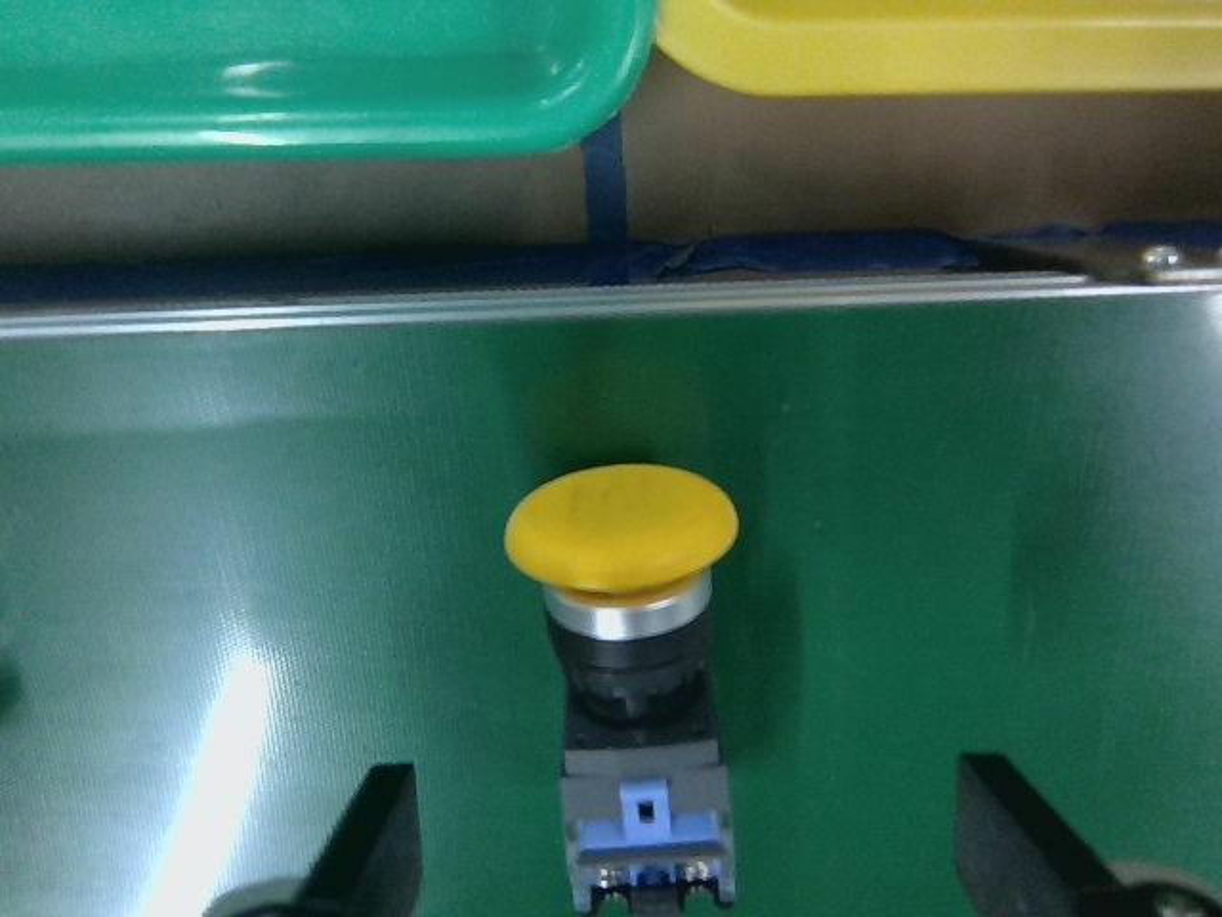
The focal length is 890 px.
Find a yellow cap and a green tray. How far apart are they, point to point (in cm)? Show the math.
Yellow cap: pixel (613, 530), depth: about 15.2 cm
Green tray: pixel (117, 77), depth: about 19.8 cm
Offset in the image plane: about 14.8 cm
Depth offset = 19.8 - 15.2 = 4.6 cm
Straight-line distance = sqrt(offset in the image plane^2 + depth offset^2) = sqrt(14.8^2 + 4.6^2) = 15.5 cm
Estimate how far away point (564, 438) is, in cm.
16.7
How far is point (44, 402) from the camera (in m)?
0.164
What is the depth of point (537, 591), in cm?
17.8
